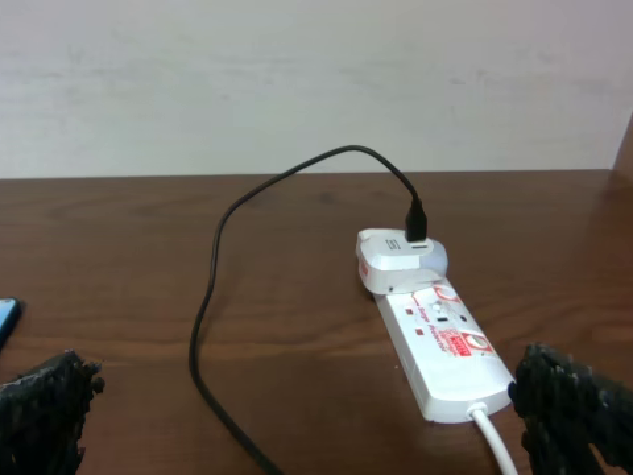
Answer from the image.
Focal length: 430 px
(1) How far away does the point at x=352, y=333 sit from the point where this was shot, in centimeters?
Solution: 34.8 cm
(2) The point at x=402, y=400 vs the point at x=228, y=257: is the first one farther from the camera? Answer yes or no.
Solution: No
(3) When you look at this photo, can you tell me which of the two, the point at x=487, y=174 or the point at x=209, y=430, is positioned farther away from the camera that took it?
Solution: The point at x=487, y=174
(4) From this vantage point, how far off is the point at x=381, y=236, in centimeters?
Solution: 37.2 cm
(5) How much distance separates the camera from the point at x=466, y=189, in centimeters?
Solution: 59.4 cm
